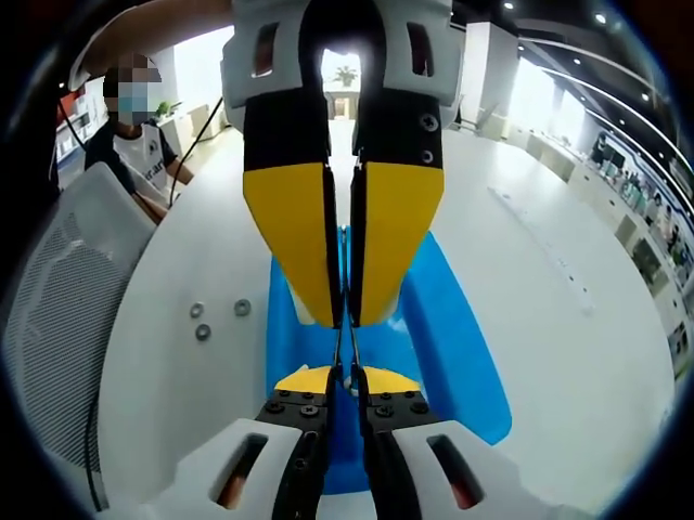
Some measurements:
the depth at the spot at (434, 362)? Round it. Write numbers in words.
Fifteen centimetres
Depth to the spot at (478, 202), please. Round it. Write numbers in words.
Thirty-two centimetres
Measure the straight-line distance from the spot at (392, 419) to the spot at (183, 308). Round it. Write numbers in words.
Twenty centimetres
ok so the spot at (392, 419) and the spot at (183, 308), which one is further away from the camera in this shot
The spot at (183, 308)
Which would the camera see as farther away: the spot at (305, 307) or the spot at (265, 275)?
The spot at (265, 275)
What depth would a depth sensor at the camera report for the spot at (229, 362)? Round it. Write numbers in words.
Fifteen centimetres
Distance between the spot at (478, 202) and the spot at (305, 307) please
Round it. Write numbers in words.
Thirty-six centimetres
